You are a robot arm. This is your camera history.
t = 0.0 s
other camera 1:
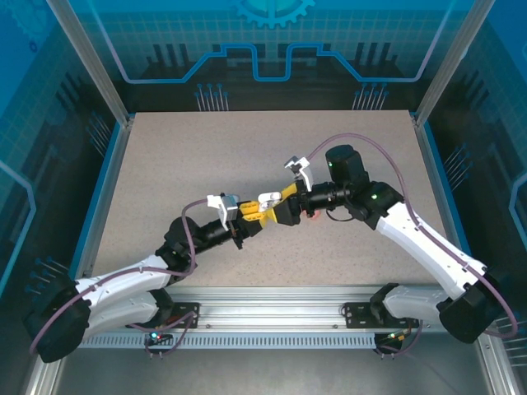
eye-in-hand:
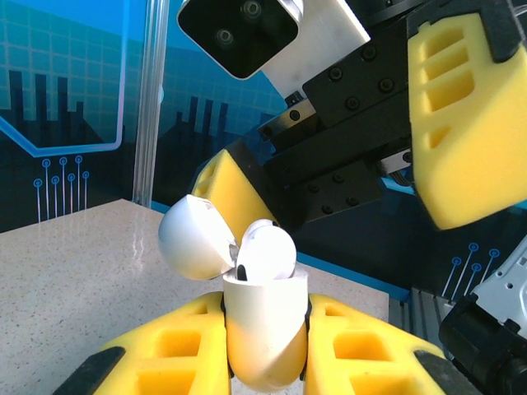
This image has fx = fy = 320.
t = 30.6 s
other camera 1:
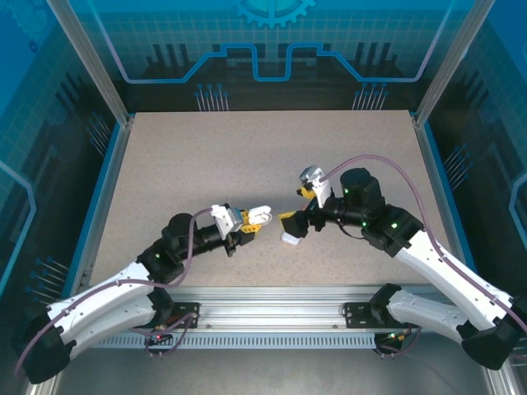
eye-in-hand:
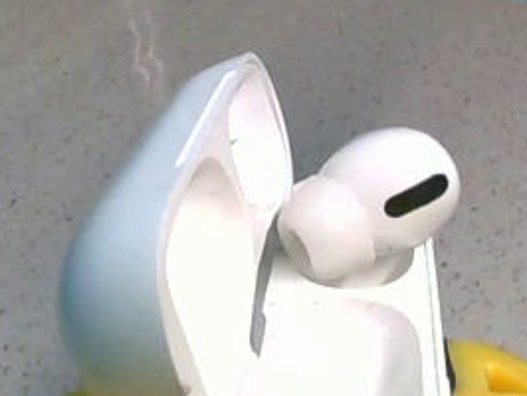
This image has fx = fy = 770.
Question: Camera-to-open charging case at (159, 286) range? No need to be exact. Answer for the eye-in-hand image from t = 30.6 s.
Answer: The image puts the open charging case at (159, 286) at a depth of 60 mm.

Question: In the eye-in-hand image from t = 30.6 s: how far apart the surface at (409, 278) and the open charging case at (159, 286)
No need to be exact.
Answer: The vector from the surface at (409, 278) to the open charging case at (159, 286) has a length of 39 mm.

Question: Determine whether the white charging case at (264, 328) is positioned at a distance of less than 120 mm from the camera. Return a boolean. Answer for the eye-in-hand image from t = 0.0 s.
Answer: true

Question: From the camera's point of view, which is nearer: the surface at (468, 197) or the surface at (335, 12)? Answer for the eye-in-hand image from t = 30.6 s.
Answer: The nearer to the camera, of the surface at (468, 197) and the surface at (335, 12), is the surface at (468, 197).

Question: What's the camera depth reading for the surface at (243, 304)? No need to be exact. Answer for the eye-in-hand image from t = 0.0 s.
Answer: Seen from the camera, the surface at (243, 304) lies at a depth of 71 mm.

